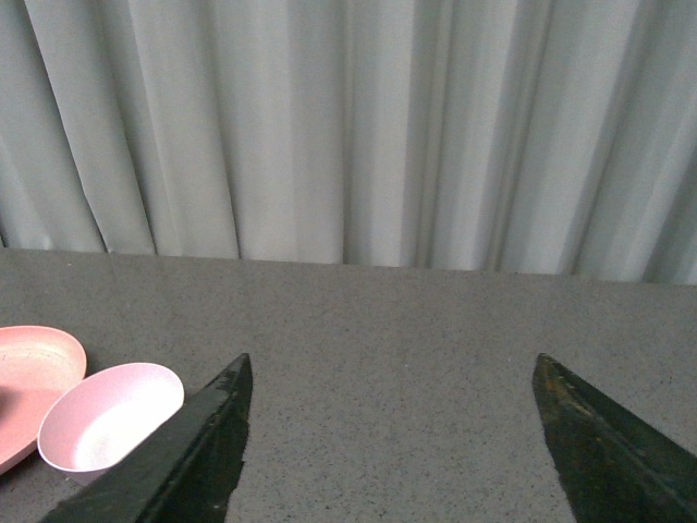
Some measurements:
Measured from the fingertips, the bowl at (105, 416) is 43.7 cm away.
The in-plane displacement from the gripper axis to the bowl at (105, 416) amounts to 25.4 cm left and 27.7 cm down.
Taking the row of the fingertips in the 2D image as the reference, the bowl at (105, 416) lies below it.
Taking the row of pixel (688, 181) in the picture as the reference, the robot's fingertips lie below it.
